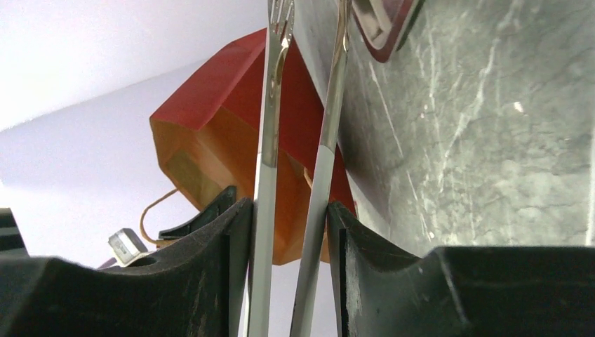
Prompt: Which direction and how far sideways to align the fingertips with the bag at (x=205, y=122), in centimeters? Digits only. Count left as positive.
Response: 9.9

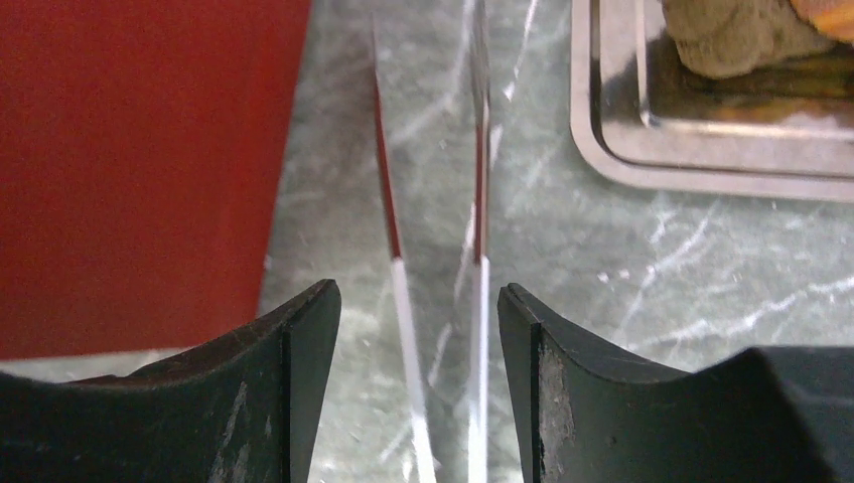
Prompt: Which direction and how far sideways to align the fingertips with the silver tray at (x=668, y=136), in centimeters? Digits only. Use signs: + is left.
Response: -13.2

